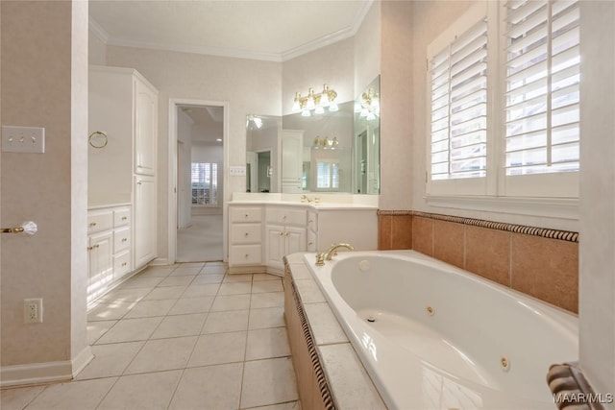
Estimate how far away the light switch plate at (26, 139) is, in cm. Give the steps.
Edges: (1, 138), (45, 140)
True size ≈ 20.0 cm
Size in the image = √((45 - 1)² + (140 - 138)²) = 44 px
Focal length ≈ 270 px
Depth = focal length · true size / size in the image = 270 · 20.0 / 44 = 122.7 cm
